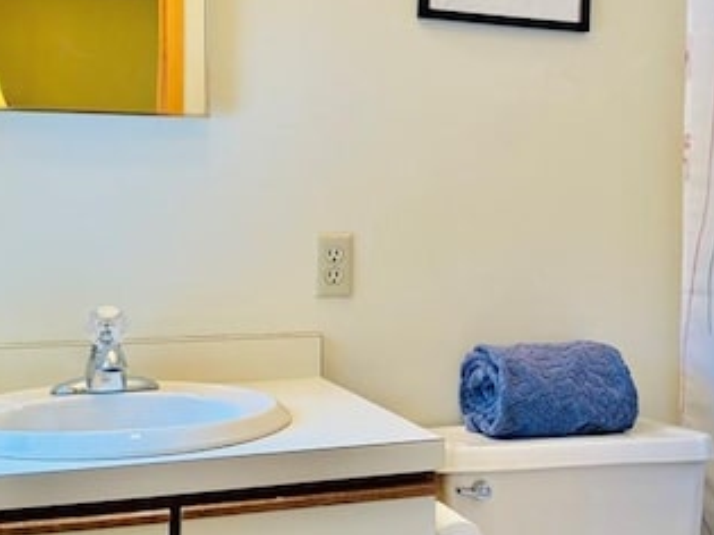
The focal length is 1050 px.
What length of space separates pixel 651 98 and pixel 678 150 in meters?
0.12

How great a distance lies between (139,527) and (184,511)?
54mm

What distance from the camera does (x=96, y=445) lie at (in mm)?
1279

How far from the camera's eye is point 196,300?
5.83 feet

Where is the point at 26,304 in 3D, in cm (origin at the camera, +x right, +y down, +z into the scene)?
(-52, 6, 169)

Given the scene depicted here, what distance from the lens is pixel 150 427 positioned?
157 centimetres

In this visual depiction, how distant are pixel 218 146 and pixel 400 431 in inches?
24.6

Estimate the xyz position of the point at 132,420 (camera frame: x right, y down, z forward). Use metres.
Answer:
(-0.33, 0.22, 1.57)

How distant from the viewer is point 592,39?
6.51ft

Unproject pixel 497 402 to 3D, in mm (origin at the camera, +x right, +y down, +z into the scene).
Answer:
(232, 221, 1732)

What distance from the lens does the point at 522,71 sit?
1940mm

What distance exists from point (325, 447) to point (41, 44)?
80 cm

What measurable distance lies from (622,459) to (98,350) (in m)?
0.85

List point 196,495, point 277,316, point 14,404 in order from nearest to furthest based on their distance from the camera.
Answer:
point 196,495 < point 14,404 < point 277,316

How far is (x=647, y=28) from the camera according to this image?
2020 mm

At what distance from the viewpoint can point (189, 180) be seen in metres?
1.76

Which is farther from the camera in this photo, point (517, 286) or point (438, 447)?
point (517, 286)

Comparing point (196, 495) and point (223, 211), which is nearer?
point (196, 495)

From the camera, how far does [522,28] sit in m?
1.93

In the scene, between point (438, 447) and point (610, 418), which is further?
point (610, 418)

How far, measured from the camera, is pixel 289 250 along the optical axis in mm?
1818

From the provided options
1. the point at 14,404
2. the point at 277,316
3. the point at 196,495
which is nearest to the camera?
the point at 196,495

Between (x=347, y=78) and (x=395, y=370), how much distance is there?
53 cm
